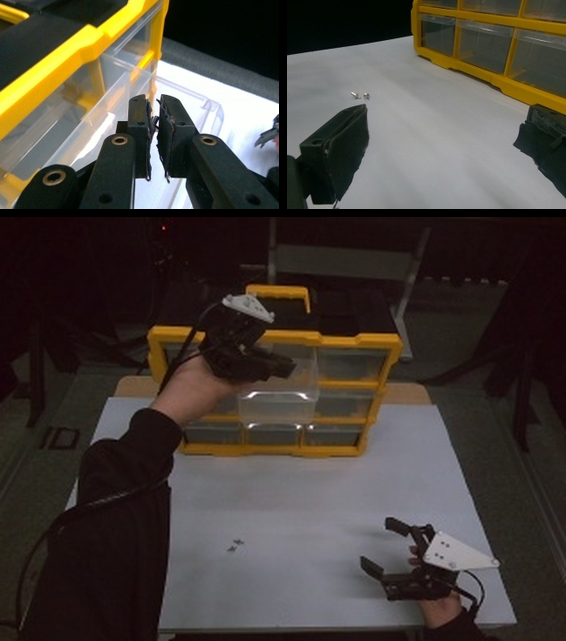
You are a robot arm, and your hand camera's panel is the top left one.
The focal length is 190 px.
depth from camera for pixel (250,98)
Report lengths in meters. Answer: Approximately 0.512 m
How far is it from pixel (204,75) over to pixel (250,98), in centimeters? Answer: Approximately 88.0 cm
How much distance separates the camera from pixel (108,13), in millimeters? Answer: Approximately 171 mm
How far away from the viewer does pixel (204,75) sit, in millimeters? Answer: Approximately 1355 mm
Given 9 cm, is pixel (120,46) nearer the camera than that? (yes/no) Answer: No
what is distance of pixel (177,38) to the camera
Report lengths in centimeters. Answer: Approximately 149.0 cm
